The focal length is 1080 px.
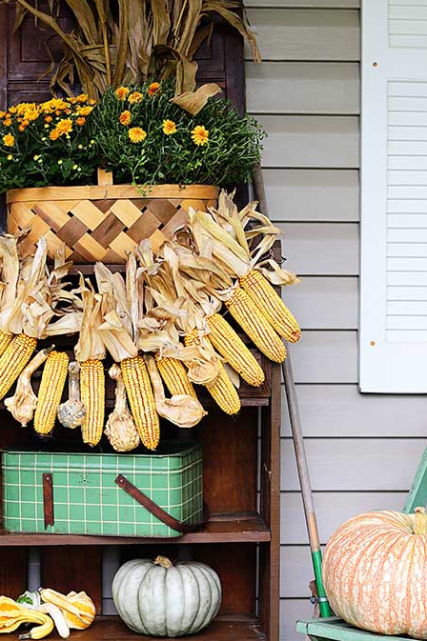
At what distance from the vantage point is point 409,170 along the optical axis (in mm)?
3015

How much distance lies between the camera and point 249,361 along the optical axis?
2.52m

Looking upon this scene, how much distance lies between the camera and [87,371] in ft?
8.15

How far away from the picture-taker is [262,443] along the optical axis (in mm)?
2955

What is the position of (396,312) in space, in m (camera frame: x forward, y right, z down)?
(3.02, 0.51, -0.02)

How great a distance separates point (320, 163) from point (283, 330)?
67 cm

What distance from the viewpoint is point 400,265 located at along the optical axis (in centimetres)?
302

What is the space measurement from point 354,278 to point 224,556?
849mm

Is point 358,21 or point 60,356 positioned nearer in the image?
point 60,356

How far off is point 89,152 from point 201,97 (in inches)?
12.0

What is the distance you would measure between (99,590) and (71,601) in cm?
24

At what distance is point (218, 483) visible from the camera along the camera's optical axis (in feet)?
9.71

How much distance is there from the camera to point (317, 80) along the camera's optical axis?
3.03 m

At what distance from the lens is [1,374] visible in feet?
8.18

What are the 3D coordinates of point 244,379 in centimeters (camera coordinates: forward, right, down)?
(255, 7, 14)

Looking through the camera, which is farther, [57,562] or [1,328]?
[57,562]

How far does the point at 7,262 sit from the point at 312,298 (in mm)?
913

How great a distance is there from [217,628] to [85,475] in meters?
0.55

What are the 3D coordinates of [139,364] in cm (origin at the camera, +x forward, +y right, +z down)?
(251, -17, 10)

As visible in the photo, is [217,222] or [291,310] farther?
[291,310]

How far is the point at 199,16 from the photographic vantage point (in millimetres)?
2882
